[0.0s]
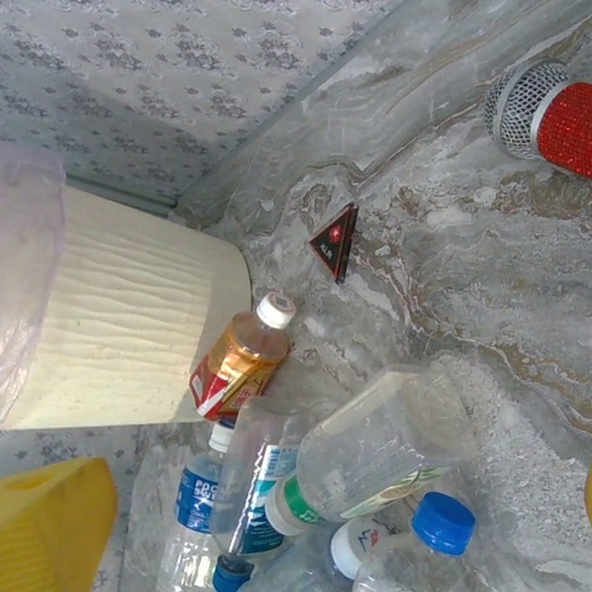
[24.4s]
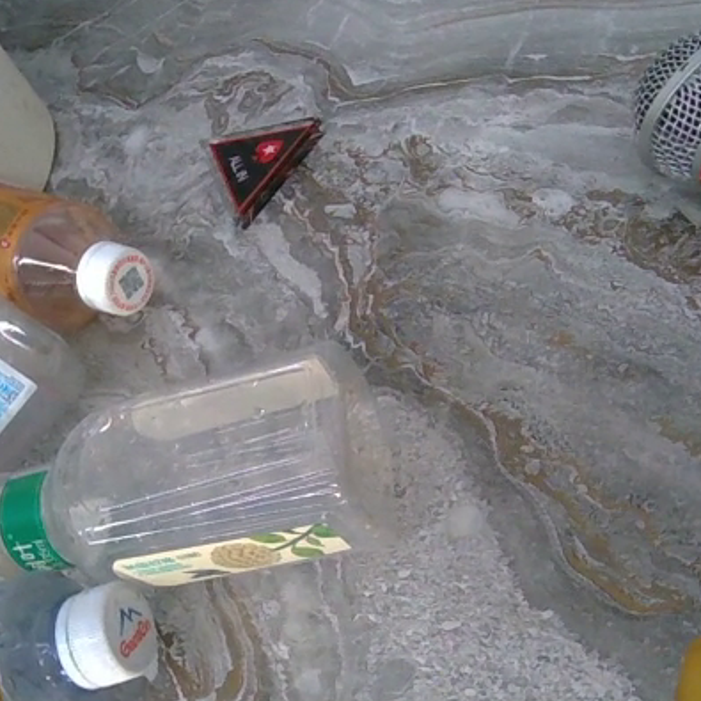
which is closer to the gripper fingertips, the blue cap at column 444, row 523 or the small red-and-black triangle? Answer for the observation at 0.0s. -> the blue cap
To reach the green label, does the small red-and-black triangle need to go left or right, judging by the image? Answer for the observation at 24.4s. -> left
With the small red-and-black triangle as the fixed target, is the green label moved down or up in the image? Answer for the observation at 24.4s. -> up
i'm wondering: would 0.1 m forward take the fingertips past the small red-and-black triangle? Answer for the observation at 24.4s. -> no
